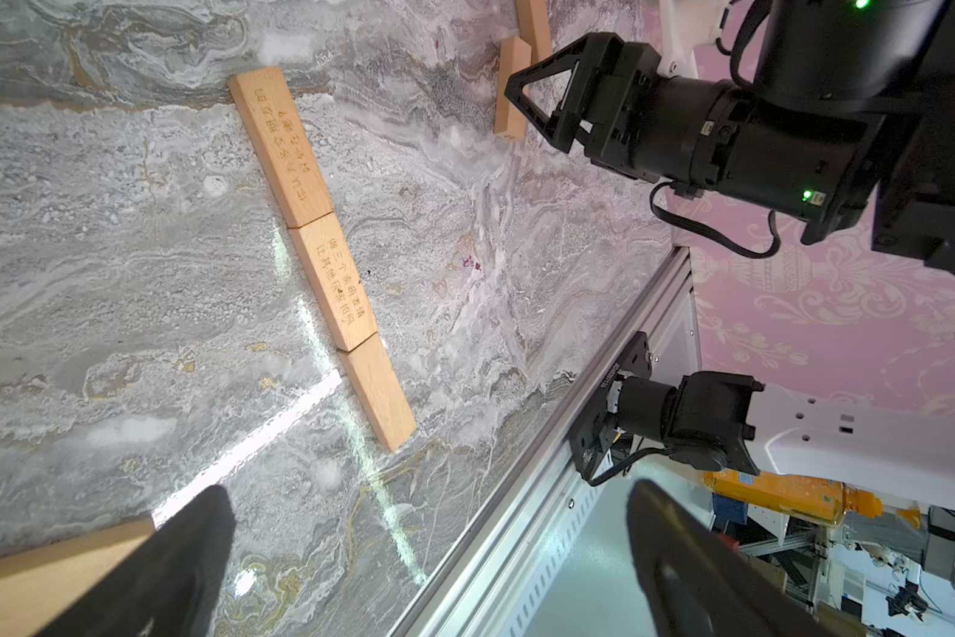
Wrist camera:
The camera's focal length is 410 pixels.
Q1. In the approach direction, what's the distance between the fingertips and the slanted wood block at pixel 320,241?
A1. 14.9 cm

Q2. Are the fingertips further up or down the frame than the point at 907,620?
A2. up

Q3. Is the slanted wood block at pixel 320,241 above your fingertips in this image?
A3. yes

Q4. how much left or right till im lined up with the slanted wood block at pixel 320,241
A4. left by 6.2 cm

